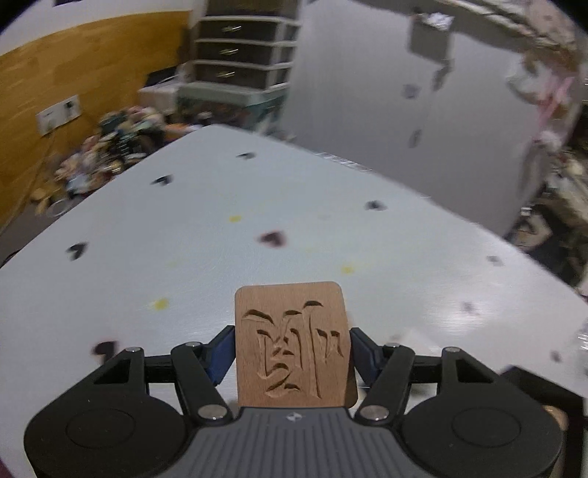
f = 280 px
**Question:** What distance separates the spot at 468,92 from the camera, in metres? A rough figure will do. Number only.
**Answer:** 0.68

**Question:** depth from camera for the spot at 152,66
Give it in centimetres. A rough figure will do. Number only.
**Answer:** 79

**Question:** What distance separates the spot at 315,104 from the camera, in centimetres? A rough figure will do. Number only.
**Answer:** 96

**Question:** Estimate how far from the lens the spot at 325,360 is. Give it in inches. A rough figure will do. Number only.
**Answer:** 5

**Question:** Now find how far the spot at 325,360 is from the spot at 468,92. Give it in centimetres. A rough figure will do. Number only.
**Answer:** 106

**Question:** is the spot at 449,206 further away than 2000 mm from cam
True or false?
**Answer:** false

